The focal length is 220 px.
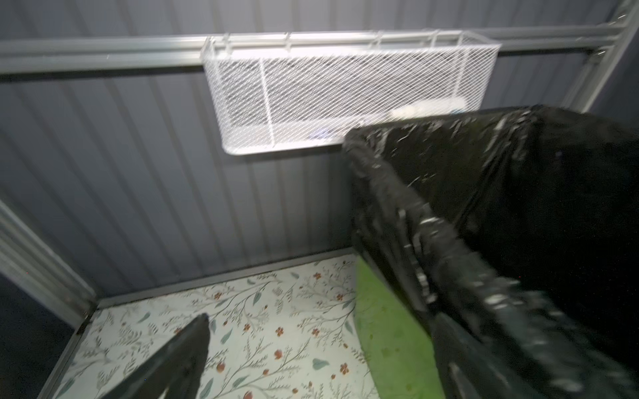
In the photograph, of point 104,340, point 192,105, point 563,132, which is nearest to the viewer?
point 563,132

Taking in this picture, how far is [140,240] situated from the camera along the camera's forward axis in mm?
489

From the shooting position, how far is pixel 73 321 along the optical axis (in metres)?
0.512

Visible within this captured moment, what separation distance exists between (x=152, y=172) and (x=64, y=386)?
1.272ft

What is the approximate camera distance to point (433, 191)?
1.219 ft

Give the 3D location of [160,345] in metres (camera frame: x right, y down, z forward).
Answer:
(-0.318, 0.272, 0.447)

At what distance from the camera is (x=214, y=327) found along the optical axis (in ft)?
1.553

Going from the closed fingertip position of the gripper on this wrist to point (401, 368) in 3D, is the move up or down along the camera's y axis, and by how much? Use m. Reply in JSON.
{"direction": "down", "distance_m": 0.126}

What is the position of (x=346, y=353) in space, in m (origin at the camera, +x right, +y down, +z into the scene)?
(0.052, 0.276, 0.431)

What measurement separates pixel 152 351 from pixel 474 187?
667 millimetres

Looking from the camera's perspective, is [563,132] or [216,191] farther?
[216,191]

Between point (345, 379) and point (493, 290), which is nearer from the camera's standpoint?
point (493, 290)

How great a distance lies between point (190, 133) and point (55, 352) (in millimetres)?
528

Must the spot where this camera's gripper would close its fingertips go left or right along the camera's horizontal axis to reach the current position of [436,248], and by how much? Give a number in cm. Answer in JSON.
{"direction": "right", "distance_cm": 7.0}

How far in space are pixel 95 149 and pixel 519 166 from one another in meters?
0.683

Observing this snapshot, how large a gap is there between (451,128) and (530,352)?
29.2cm

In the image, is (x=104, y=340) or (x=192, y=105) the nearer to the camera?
(x=192, y=105)

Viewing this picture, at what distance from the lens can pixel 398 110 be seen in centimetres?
34.3

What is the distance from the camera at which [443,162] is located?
1.131 feet

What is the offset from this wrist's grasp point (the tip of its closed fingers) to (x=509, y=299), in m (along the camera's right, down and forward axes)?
(0.090, -0.007, 0.011)

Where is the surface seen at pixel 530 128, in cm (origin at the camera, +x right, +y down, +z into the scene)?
(30.5, -9.6, 32.5)

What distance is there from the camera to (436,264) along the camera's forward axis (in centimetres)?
13.0

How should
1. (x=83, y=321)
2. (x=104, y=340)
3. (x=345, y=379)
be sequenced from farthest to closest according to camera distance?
(x=83, y=321) → (x=104, y=340) → (x=345, y=379)

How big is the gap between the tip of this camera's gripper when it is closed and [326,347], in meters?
0.409

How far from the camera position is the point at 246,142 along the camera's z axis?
298mm

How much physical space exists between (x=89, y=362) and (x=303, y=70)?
0.626 m

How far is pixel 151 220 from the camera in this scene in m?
0.467
